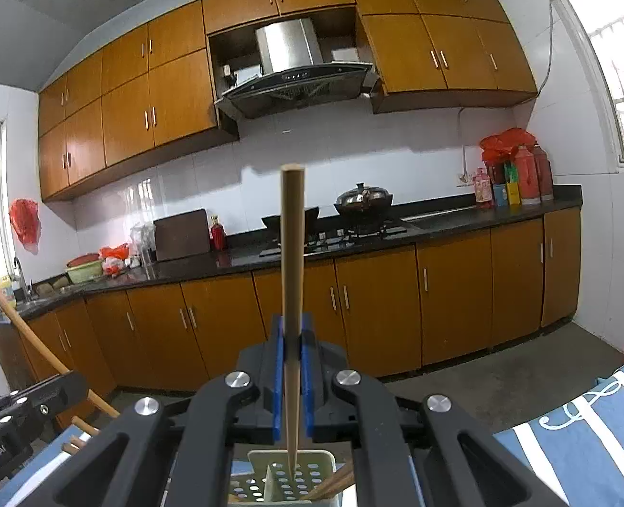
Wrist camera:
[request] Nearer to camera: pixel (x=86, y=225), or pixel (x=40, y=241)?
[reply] Pixel (x=40, y=241).
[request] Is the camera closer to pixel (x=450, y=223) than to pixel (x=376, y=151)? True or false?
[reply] True.
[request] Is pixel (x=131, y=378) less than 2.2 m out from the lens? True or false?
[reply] True.
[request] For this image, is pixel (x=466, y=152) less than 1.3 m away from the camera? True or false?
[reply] False.
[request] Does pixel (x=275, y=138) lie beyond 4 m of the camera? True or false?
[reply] False.
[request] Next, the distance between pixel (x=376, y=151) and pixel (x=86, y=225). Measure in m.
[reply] Around 2.32 m.
